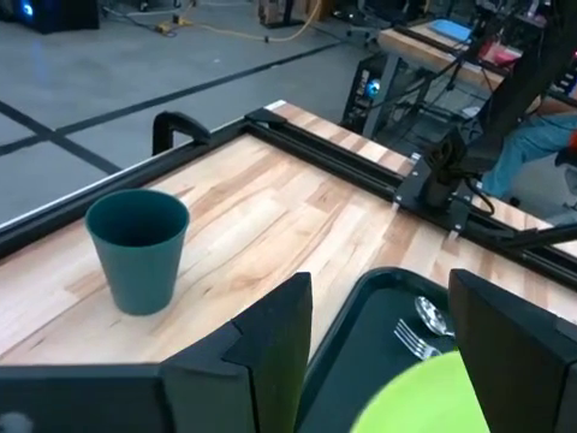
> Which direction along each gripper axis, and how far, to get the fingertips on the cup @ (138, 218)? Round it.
21 cm to the left, 7 cm down, 26 cm forward.
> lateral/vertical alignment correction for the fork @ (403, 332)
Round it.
6 cm to the right, 22 cm down.
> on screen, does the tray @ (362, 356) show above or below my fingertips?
Below.
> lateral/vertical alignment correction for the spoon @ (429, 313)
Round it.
10 cm to the right, 22 cm down.
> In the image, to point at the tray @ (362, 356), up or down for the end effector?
Down.
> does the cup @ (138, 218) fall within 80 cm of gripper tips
Yes.
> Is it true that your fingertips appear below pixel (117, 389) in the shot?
No.
